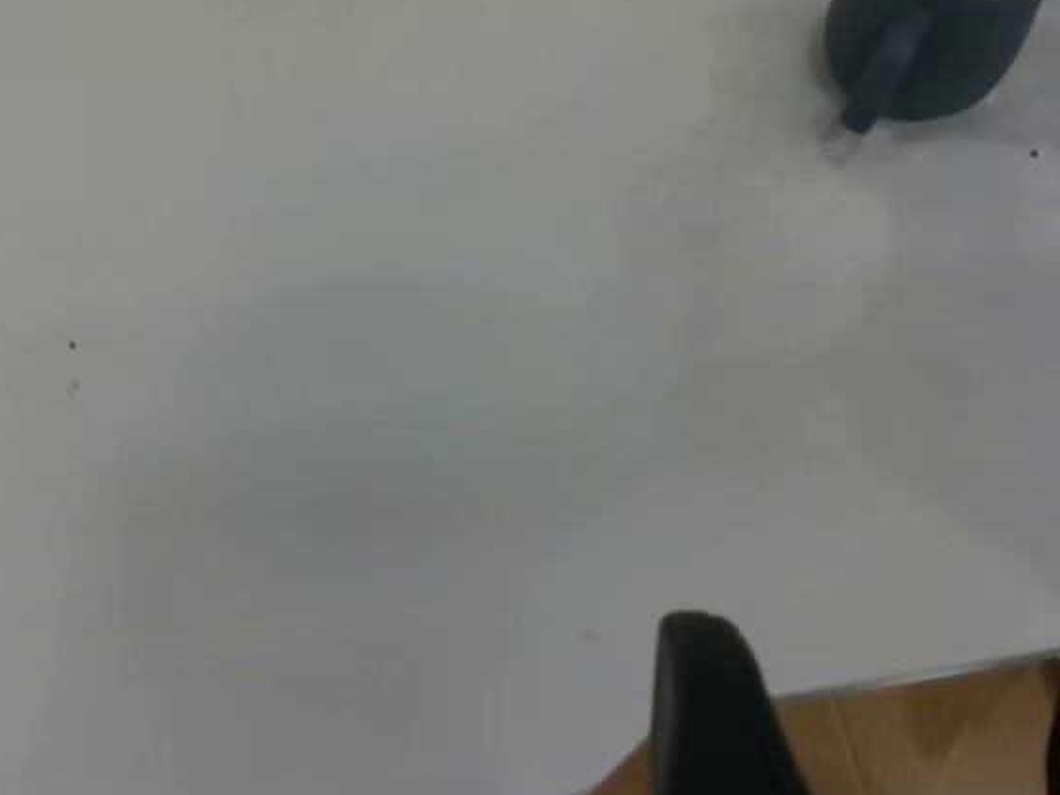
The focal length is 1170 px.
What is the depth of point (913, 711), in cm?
142.8
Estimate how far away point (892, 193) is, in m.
0.583
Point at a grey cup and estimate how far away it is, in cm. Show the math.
Location: (940, 35)
Edge pixels: (824, 44), (1022, 44)
Span in pixels = 1022 − 824 = 198 px
True span ≈ 9.3 cm
Depth = focal length × true span / span in pixels = 1170 × 9.3 / 198 = 55.0 cm
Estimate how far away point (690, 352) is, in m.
0.544
